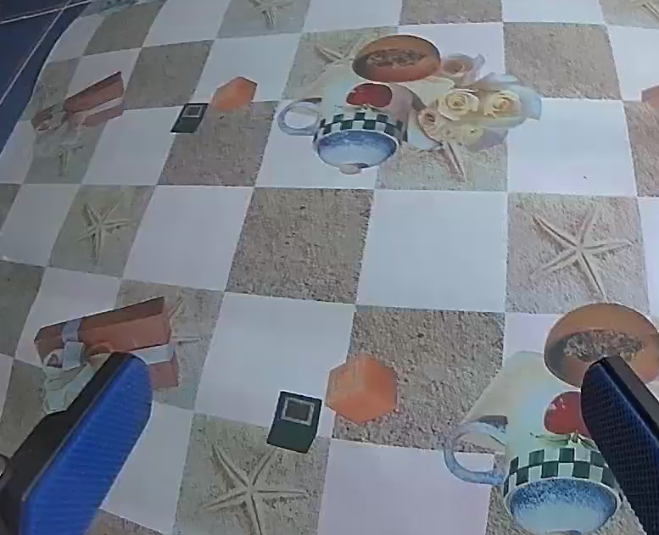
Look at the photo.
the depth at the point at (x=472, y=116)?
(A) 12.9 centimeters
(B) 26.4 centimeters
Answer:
(B)
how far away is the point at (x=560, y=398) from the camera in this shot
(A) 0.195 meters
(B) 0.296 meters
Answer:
(A)
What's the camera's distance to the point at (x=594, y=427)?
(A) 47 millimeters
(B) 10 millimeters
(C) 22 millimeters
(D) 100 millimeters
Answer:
(D)
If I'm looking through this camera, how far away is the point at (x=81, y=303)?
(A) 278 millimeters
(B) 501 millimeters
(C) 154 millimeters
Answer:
(A)
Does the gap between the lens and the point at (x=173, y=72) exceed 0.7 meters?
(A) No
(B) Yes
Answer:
(A)
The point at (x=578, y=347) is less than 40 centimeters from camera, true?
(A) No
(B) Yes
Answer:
(B)
